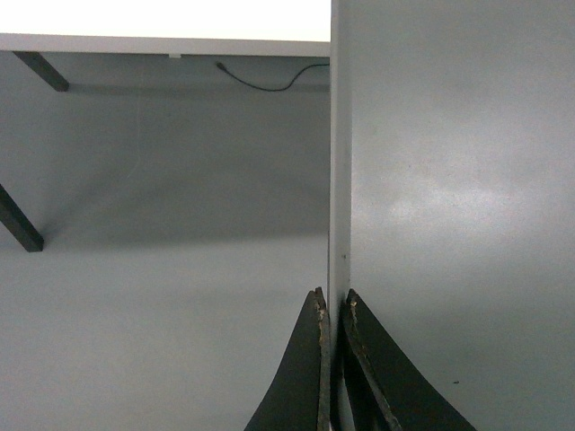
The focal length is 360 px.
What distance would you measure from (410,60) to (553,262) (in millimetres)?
81

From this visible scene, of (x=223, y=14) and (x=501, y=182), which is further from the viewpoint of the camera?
(x=223, y=14)

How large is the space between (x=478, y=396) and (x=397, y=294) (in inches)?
1.34

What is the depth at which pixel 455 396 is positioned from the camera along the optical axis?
9.8 cm

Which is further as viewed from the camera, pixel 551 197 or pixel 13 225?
pixel 13 225

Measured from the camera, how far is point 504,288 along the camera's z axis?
0.107m

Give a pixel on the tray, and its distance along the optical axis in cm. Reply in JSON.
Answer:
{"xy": [458, 180], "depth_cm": 11.6}

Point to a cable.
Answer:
(270, 90)

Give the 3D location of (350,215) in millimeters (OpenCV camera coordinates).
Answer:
(16, -2, 110)

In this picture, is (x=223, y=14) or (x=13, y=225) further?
(x=13, y=225)

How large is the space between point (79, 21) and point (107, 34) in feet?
0.107

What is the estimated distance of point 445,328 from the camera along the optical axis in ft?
0.338

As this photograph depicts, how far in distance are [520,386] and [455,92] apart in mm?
93

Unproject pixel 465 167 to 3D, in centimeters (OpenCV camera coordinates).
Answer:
(5.4, -1.8, 11.7)

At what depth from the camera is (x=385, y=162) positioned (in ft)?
0.379

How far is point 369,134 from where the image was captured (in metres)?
0.117

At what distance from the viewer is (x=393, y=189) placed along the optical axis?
11.3 cm

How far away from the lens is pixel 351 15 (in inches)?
4.96

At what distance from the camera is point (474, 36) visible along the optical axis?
0.129m
